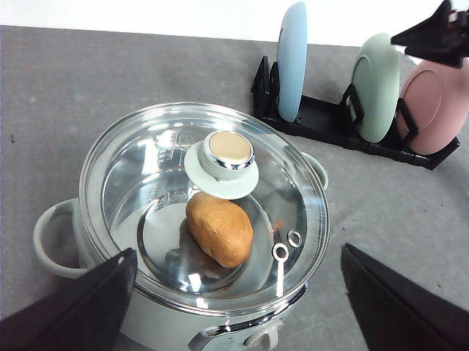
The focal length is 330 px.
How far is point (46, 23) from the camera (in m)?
0.63
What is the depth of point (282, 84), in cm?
55.5
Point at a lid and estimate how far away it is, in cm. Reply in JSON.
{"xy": [137, 188], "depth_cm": 38.1}
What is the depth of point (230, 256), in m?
0.35
